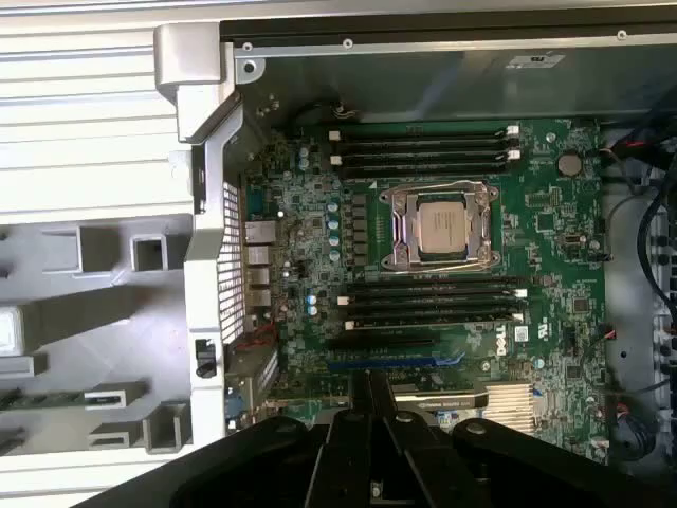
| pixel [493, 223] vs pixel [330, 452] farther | Pixel [493, 223] |
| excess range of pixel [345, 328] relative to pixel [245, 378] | 87 millimetres |
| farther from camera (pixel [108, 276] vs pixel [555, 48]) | Pixel [108, 276] |
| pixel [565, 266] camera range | 356 millimetres |
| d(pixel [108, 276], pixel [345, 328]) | 218 millimetres |
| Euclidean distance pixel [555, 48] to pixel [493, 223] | 163 millimetres |
